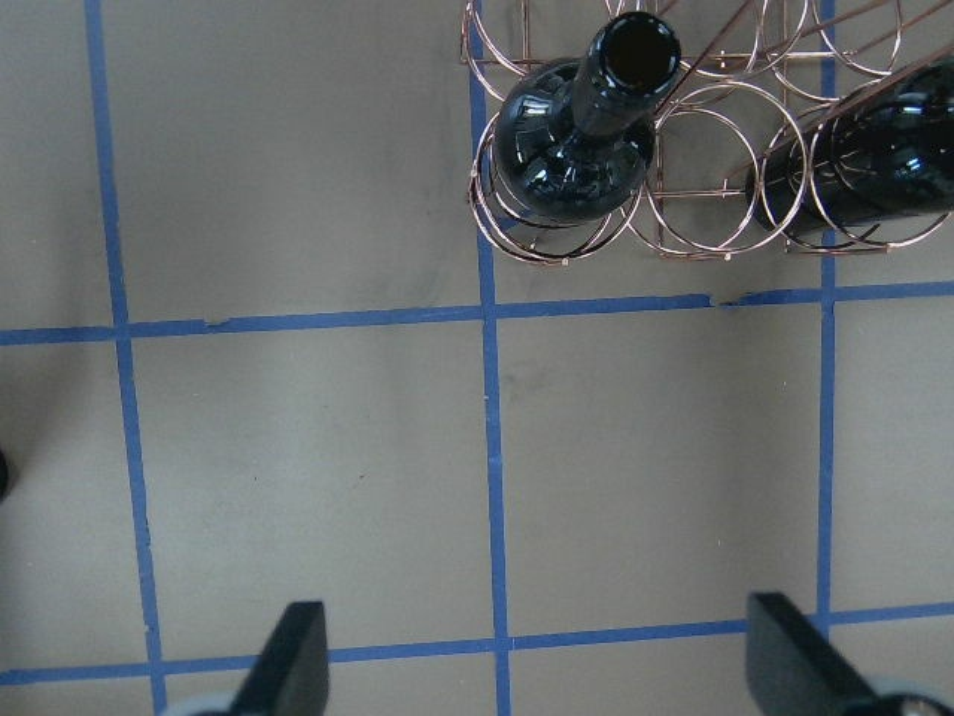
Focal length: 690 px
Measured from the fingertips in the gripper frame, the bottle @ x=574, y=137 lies 0.025 metres to the right, 0.134 metres up and 0.125 metres forward.
